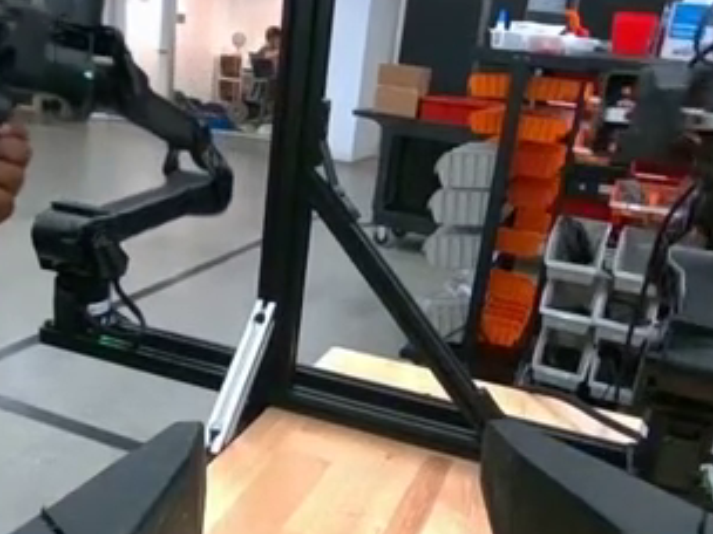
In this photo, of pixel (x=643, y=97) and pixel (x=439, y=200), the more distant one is pixel (x=439, y=200).
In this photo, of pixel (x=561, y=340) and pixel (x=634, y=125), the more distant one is pixel (x=561, y=340).
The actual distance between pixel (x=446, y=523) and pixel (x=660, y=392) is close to twenty centimetres.
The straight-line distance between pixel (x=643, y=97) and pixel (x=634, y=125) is two centimetres.
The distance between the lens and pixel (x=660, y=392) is sixty-three centimetres.
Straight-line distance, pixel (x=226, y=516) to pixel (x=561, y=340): two hundred one centimetres.
